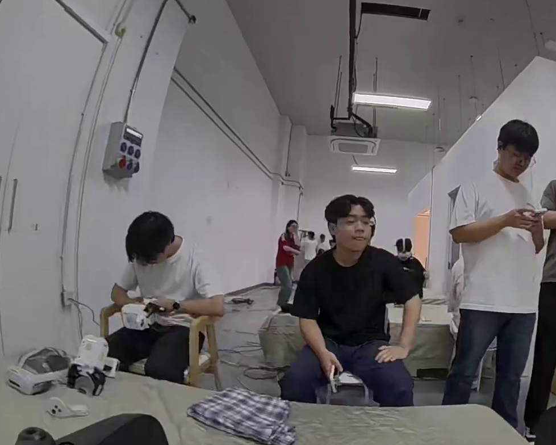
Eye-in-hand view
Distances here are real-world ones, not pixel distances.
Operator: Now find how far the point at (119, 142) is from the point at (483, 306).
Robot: around 2.5 m
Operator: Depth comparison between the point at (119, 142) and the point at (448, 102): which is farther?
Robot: the point at (448, 102)
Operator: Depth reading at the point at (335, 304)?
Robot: around 1.4 m
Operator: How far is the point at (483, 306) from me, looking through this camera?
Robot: around 1.2 m
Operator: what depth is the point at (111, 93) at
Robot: around 2.2 m
